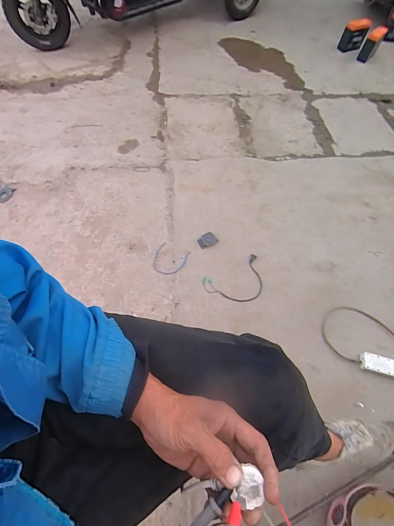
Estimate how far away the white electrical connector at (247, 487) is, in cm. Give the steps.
Edges: (247, 463), (247, 510)
Actual size ≈ 4.5 cm
Apparent size = 510 - 463 = 47 px
Focal length ≈ 260 px
Depth = focal length · actual size / apparent size = 260 · 4.5 / 47 = 24.9 cm
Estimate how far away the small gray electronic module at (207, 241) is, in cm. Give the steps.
Edges: (198, 245), (215, 236)
Actual size ≈ 8.8 cm
Apparent size = √((215 - 198)² + (245 - 236)²) = 19 px
Depth = focal length · actual size / apparent size = 260 · 8.8 / 19 = 120.4 cm
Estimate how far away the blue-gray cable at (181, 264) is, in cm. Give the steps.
Edges: (155, 253), (185, 264)
Actual size ≈ 13.8 cm
Apparent size = √((185 - 155)² + (264 - 253)²) = 32 px
Depth = focal length · actual size / apparent size = 260 · 13.8 / 32 = 112.1 cm
